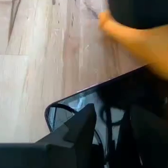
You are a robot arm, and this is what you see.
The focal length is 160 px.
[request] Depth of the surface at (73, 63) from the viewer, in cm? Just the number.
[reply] 14.0
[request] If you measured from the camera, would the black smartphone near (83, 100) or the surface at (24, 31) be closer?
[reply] black smartphone near (83, 100)
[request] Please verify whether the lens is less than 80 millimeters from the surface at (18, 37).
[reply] no
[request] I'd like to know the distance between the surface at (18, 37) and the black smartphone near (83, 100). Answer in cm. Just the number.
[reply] 8.7
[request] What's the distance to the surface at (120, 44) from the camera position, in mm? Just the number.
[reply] 145
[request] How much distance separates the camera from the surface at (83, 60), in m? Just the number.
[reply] 0.141
